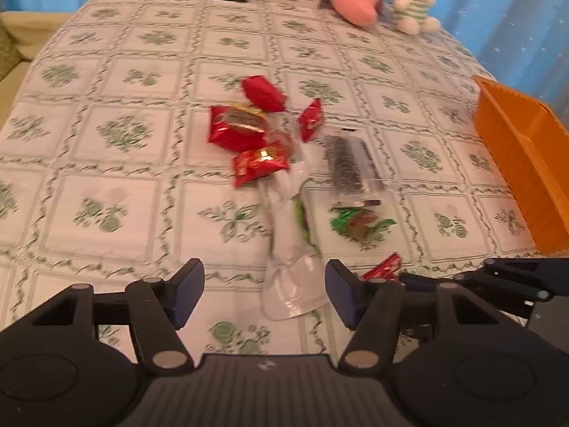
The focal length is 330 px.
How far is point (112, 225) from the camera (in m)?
0.220
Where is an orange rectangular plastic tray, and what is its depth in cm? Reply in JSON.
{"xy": [520, 117], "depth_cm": 40.7}
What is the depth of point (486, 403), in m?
0.040
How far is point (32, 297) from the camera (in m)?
0.172
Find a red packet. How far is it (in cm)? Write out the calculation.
Position in the image: (258, 89)
Edge pixels: (245, 78), (281, 111)
Span in the image = √((281 − 245)² + (111 − 78)²) = 49 px
True span ≈ 4.7 cm
Distance from the camera = focal length × true span / span in the image = 330 × 4.7 / 49 = 31.7 cm
